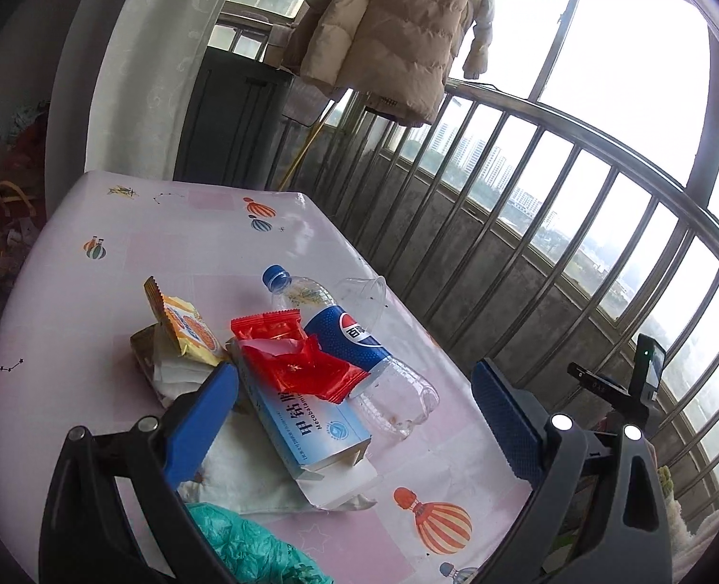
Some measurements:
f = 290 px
Question: If I'm looking through this camera, how far away is point column 207, row 113 (cm)? Answer in a sentence.
Answer: The z-distance from the camera to point column 207, row 113 is 71.9 centimeters.

Question: point column 323, row 170 further than 340 centimeters from cam
True or false?
Answer: false

Question: Report the depth value at point column 424, row 366. In cm, please. Answer in a sentence.
Answer: Seen from the camera, point column 424, row 366 lies at a depth of 38.4 centimeters.

Question: What's the range from the camera to point column 381, row 258 (cm)? Answer in a sentence.
Answer: Point column 381, row 258 has a depth from the camera of 141.0 centimeters.

Question: Compute the depth of point column 160, row 470 in camera coordinates. In cm, please. Answer in a sentence.
Answer: Point column 160, row 470 sits 4.8 centimeters from the camera.

Question: How far away from the viewer does point column 505, row 314 sit (cm)? Answer in a sentence.
Answer: The camera sees point column 505, row 314 at a depth of 97.8 centimeters.

